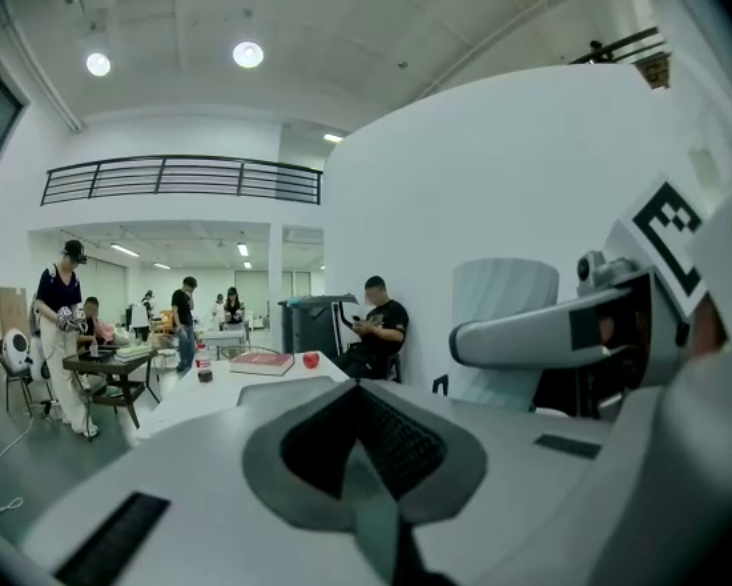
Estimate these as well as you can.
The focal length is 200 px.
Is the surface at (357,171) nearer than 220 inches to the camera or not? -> Yes.
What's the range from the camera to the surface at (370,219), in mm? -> 2210
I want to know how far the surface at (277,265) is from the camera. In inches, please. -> 124.3
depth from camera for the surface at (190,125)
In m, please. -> 2.363
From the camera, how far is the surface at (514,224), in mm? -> 989
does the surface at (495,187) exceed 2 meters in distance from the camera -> No.
